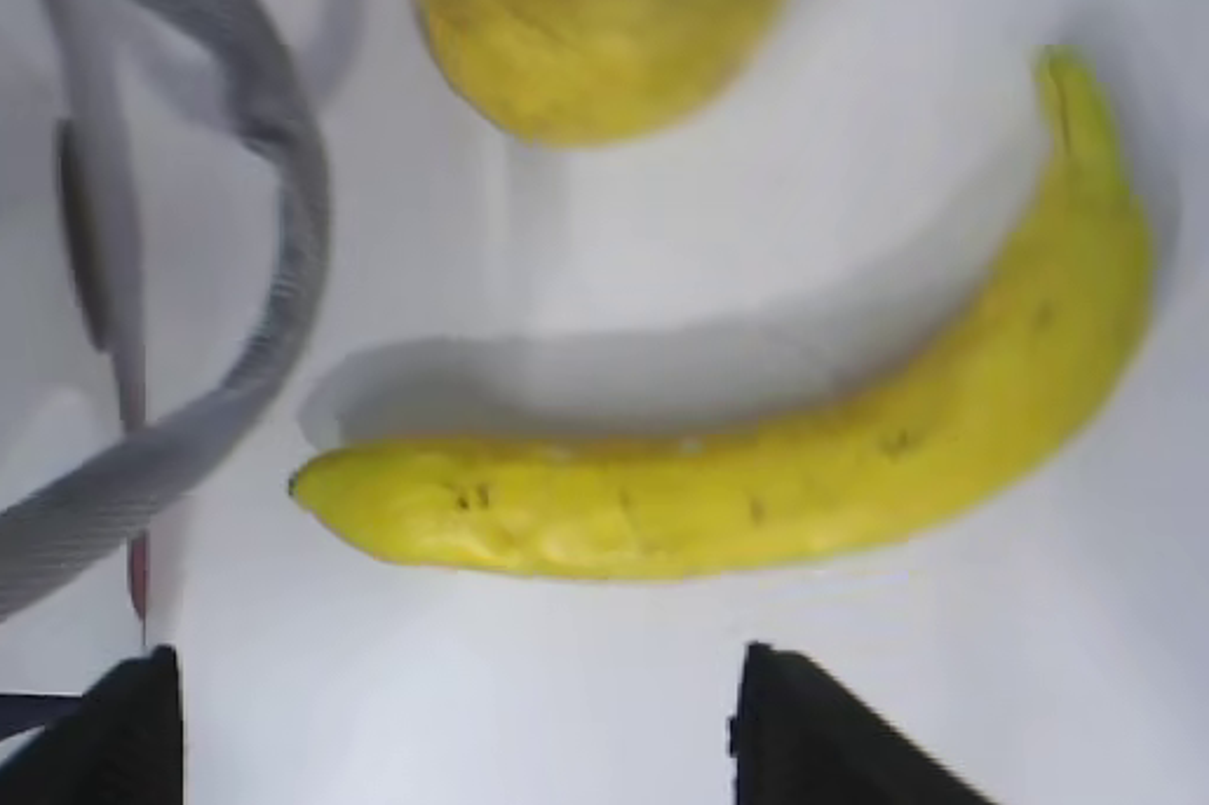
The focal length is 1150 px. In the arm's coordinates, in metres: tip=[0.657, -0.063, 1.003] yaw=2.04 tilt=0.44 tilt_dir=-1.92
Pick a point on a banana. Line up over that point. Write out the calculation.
Banana: at (740, 477)
Spot straight below the gripper: (643, 524)
Gap right in the picture: about 0.022 m
Gap up in the picture: about 0.011 m
Picture right, in the arm's axes = (cos(yaw), sin(yaw)) = (cos(2.04), sin(2.04)) = (-0.452, 0.892)
Picture up, in the arm's axes = (-sin(yaw), cos(yaw)) = (-0.892, -0.452)
Move = gap right * picture right + gap up * picture up = 0.022 * (-0.452, 0.892) + 0.011 * (-0.892, -0.452) = (-0.020, 0.015) m
Goal = tip + move = (0.657, -0.063) + (-0.020, 0.015) = (0.637, -0.048) m
Distance to move = sqrt((-0.020)^2 + 0.015^2) = 0.025 m
Lined up before moving (within 0.02 m)? 0.025 >= 0.02, so no
